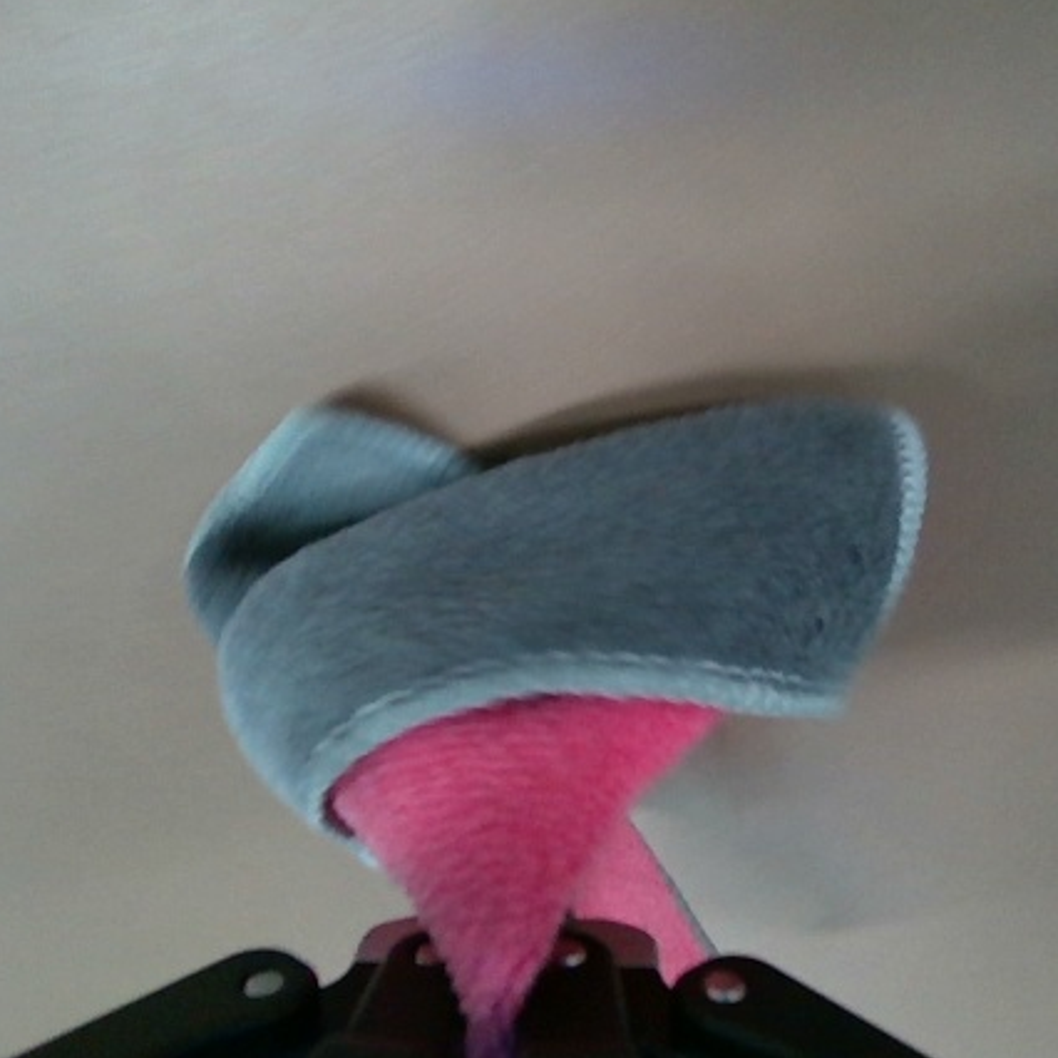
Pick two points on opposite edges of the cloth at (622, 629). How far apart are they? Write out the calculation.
Real span ≈ 12.3 cm
Opposite edges: (311, 823), (922, 443)
Span in pixels = √((922 - 311)² + (823 - 443)²) = 720 px
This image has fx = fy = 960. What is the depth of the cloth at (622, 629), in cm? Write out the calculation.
Distance from the camera = focal length × real span / span in pixels = 960 × 12.3 / 720 = 16.4 cm
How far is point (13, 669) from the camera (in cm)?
21.7
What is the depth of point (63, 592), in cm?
20.4
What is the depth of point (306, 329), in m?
0.171
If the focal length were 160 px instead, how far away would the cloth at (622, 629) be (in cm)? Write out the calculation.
Distance from the camera = focal length × real span / span in pixels = 160 × 12.3 / 720 = 2.7 cm
